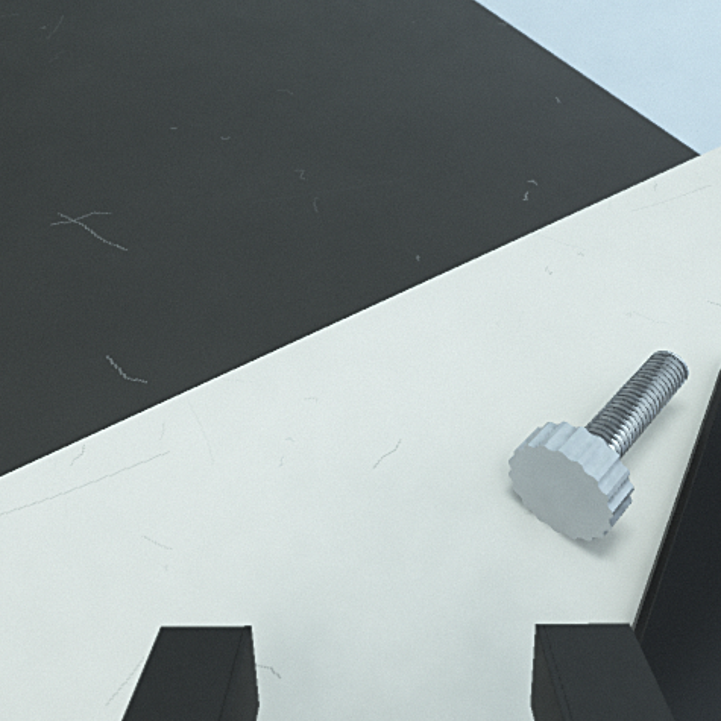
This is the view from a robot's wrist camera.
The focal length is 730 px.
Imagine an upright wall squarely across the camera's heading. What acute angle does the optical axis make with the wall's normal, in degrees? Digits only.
46

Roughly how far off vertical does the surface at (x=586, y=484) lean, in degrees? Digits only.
0

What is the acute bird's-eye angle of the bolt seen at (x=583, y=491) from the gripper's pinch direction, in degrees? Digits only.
48

